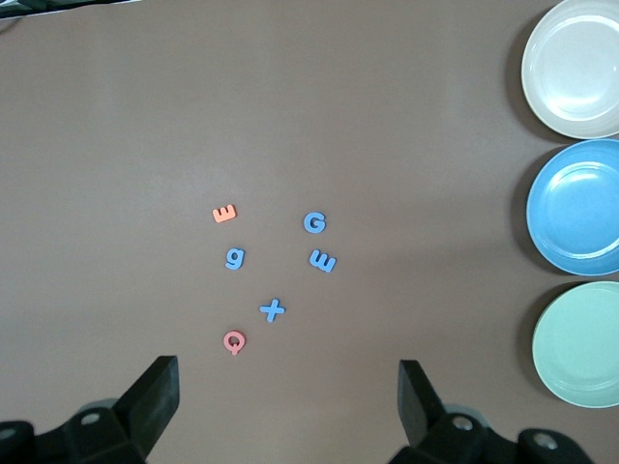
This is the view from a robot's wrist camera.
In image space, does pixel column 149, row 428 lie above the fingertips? No.
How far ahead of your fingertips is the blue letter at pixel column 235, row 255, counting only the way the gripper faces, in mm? Roughly 422 millimeters.
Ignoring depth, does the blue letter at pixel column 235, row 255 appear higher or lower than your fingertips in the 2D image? In the 2D image, the blue letter at pixel column 235, row 255 appears higher than the fingertips.
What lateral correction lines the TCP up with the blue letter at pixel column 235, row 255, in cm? Just about 11.1 centimeters left.
